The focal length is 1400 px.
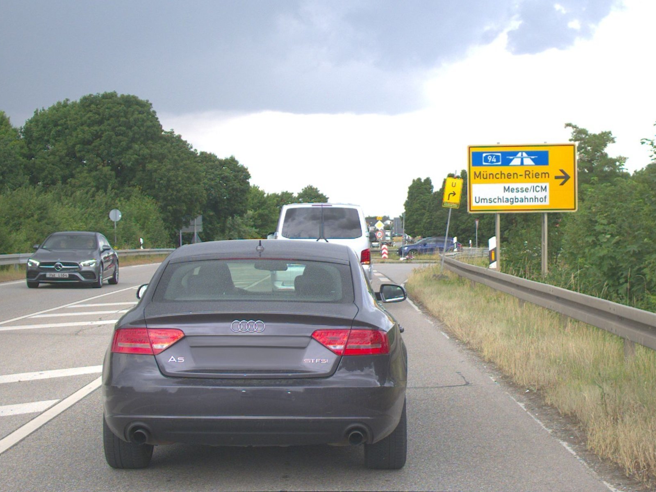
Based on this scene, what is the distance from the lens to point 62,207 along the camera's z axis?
2287 inches

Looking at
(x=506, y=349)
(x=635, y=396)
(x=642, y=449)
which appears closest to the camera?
(x=642, y=449)

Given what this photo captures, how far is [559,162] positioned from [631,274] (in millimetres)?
8849

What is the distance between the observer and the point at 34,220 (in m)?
56.0

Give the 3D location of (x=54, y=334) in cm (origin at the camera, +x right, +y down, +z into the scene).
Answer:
(-377, 121, 1938)

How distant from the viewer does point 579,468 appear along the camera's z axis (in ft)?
28.6

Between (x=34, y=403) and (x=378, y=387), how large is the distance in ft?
16.8

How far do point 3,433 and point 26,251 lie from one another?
1568 inches

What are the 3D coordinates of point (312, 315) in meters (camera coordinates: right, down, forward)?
(-0.08, 0.38, 7.66)

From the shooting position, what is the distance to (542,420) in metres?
10.9

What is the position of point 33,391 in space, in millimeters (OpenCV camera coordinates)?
(-2652, 1301, 12642)

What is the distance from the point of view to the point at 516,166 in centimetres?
3095

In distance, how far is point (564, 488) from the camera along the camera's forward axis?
810 centimetres

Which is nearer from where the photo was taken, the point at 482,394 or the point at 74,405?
the point at 74,405

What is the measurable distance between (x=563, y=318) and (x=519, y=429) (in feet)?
27.6

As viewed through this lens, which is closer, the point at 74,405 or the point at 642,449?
the point at 642,449

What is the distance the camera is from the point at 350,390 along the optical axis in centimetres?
760

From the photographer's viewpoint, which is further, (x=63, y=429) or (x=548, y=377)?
(x=548, y=377)

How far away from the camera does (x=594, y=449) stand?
934cm

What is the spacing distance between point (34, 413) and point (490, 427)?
11.9 ft

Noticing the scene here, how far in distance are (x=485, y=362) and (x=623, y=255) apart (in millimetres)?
7297

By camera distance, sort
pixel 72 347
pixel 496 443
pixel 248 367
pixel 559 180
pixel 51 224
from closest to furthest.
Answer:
1. pixel 248 367
2. pixel 496 443
3. pixel 72 347
4. pixel 559 180
5. pixel 51 224

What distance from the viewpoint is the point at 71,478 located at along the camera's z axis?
8.55 metres
